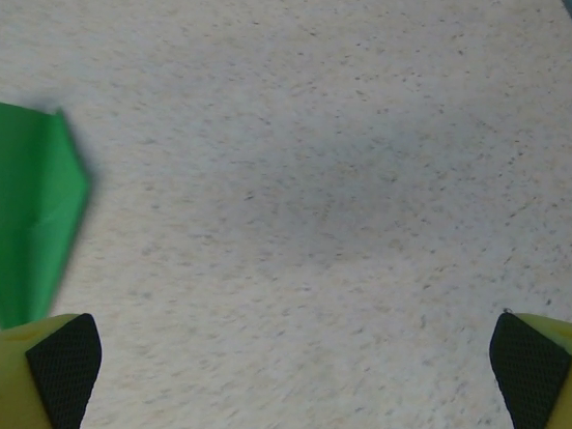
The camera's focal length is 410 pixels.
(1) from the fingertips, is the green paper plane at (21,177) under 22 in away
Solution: Yes.
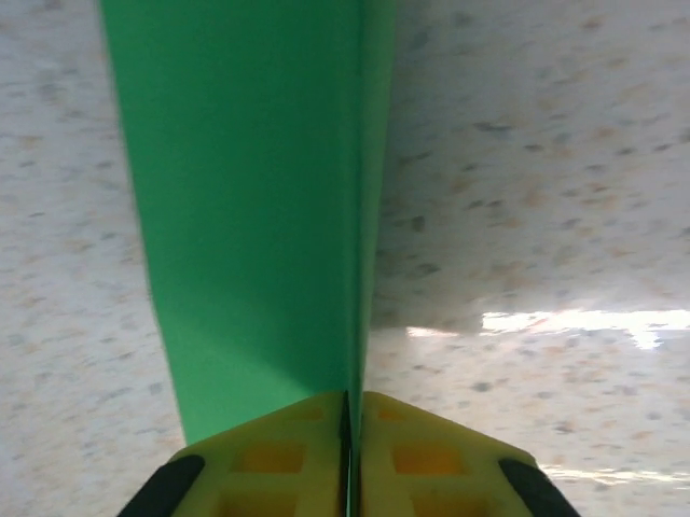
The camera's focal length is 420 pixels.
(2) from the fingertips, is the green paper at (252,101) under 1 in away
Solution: No.
